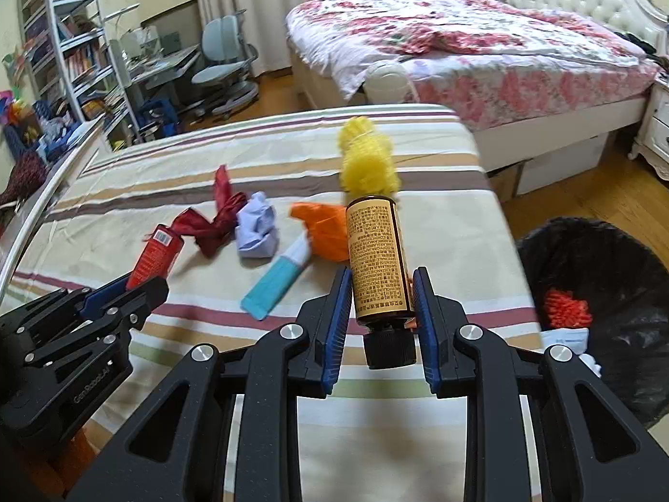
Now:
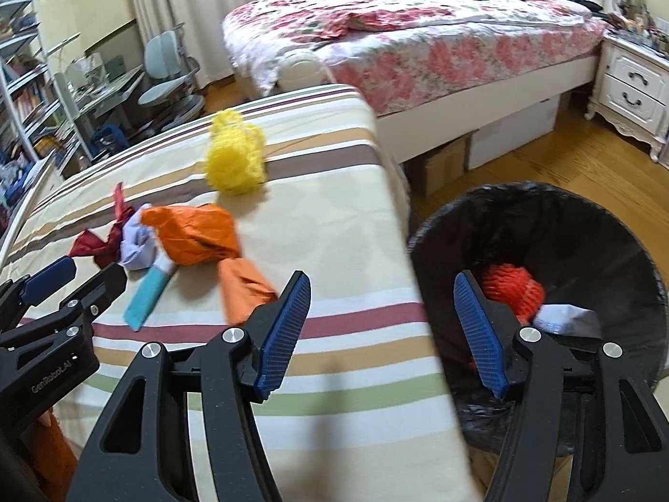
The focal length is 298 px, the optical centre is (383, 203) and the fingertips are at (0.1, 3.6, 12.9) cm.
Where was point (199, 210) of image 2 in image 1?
[346, 211]
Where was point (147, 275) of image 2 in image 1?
[273, 265]
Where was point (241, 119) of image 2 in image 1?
[374, 128]
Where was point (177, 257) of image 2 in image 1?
[330, 254]
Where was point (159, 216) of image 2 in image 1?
[315, 212]
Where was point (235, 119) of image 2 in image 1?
[370, 128]
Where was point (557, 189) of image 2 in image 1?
[615, 228]
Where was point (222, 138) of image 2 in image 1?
[361, 145]
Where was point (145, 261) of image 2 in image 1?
[268, 250]
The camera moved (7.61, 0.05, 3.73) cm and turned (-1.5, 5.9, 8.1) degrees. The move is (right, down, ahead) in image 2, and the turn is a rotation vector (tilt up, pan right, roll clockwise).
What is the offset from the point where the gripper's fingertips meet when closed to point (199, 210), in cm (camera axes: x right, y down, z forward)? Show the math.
Match in image 1: (346, 211)
Lens distortion: too large to triangulate
Depth: about 16.0 cm
Right of the camera: about -11.5 cm
Down from the camera: about 0.4 cm
Offset = (right, down, depth) - fingertips = (-11.5, 0.4, 16.0) - (0.1, 3.6, 12.9) = (-11.6, -3.2, 3.1) cm
Would closing now pinch that exact spot? no
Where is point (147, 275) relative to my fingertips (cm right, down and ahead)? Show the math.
Match in image 1: (273, 265)
Lens distortion: too large to triangulate
Depth: about 15.8 cm
Right of the camera: about -16.8 cm
Down from the camera: about 5.1 cm
Offset = (right, down, depth) - fingertips = (-16.8, 5.1, 15.8) - (0.1, 3.6, 12.9) = (-16.9, 1.5, 2.9) cm
Would closing now pinch that exact spot? no
